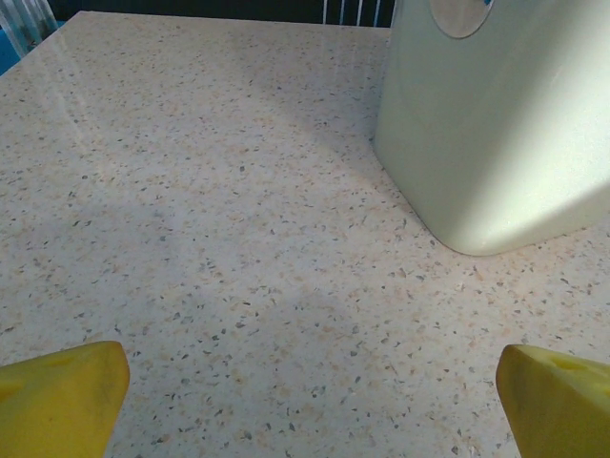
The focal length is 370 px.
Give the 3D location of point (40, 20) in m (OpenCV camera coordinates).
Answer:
(-0.288, -0.226, 0.401)

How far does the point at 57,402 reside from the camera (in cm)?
7.1

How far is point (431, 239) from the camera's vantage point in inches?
8.54

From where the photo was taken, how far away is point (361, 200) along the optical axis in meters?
0.236

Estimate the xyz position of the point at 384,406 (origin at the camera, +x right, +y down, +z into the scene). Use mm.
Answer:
(34, 75, 156)

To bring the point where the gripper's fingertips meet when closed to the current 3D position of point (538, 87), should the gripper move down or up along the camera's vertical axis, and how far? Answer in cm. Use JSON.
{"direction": "up", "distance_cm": 8.5}

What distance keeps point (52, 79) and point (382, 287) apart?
335 mm

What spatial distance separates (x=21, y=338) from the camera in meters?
0.170

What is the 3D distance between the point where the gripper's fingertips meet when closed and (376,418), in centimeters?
8.0

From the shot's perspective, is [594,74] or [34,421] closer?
[34,421]

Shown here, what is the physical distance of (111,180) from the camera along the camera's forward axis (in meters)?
0.240

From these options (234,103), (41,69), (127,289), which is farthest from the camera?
(41,69)

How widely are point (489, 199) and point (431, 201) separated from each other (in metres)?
0.040

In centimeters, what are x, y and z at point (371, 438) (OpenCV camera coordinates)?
(2.7, 8.4, 14.8)

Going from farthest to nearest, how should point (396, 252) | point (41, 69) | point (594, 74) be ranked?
point (41, 69)
point (396, 252)
point (594, 74)

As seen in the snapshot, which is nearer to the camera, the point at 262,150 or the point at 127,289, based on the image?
the point at 127,289

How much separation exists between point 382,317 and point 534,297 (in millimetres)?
83

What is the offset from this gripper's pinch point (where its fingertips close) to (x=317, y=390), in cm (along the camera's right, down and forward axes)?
(0.4, 3.6, 6.7)

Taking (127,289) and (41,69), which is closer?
(127,289)

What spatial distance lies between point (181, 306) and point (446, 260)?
14.4cm

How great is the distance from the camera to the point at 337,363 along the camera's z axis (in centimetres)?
16.8

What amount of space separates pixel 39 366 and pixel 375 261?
16.0 centimetres

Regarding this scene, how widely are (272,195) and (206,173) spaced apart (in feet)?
0.162

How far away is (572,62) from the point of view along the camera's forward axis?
0.123 meters

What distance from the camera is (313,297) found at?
0.190 metres

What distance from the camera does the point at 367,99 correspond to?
31.8 centimetres

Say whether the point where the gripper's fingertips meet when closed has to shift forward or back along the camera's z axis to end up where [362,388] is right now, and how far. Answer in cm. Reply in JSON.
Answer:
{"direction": "forward", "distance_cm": 6.7}
